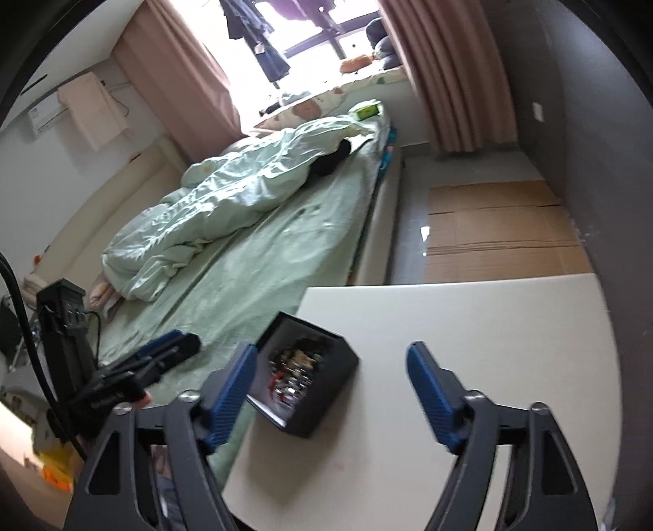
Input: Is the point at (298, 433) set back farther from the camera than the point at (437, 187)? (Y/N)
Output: N
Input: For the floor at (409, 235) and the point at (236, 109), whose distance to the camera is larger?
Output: The point at (236, 109), I'd say.
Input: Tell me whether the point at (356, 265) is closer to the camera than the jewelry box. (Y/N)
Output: N
